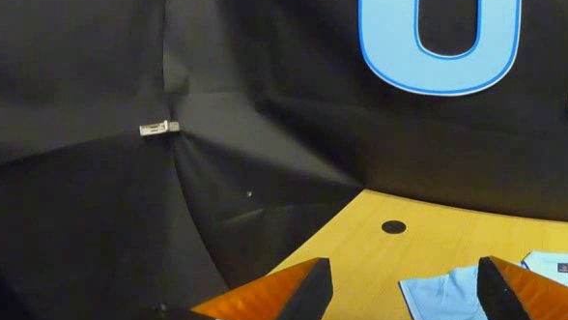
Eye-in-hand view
which is nearer, the point at (520, 221) or the point at (552, 291)
[a] the point at (552, 291)
[b] the point at (520, 221)
Answer:
a
which is nearer, the point at (408, 56) or the point at (298, 238)
[a] the point at (298, 238)
[b] the point at (408, 56)
Answer:
b
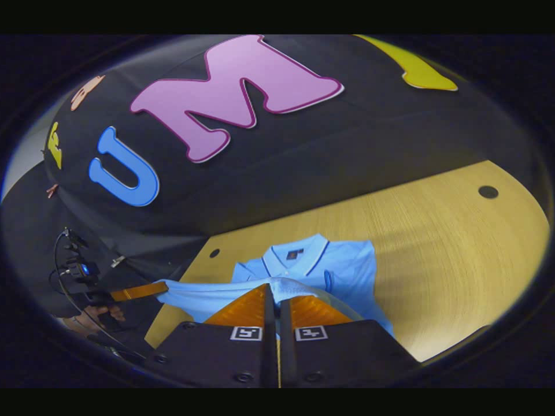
which is nearer, the point at (380, 115) or the point at (148, 200)
[a] the point at (148, 200)
[b] the point at (380, 115)
Answer:
b
